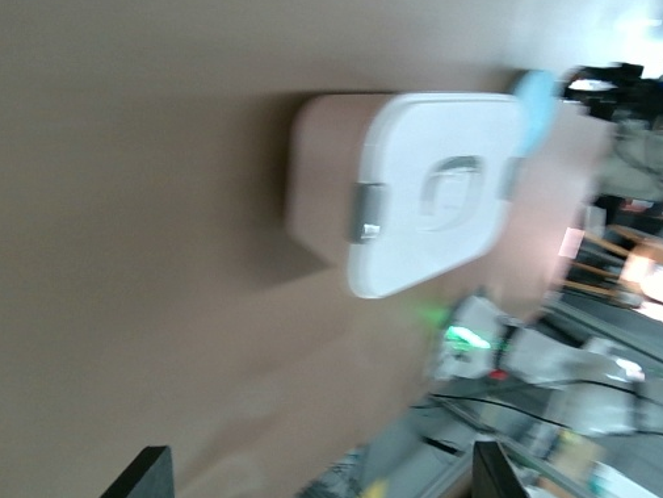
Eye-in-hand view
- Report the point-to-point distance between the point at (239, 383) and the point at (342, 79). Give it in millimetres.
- ~436 mm.
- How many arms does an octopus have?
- Eight arms
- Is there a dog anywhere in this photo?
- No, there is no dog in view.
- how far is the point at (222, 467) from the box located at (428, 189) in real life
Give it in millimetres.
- ~520 mm.
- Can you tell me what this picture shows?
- A blurry, tilted view shows a lidded container on a plain brownish surface, with gripper tips at the bottom edge and cluttered equipment and cables in the background.
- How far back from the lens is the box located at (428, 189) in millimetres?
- ~584 mm.
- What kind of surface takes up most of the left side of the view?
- It is a plain, smooth brownish surface.
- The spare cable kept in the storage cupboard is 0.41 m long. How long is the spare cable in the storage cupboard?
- The spare cable is 0.41 m long.
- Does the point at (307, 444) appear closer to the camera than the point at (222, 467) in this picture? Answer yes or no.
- No.
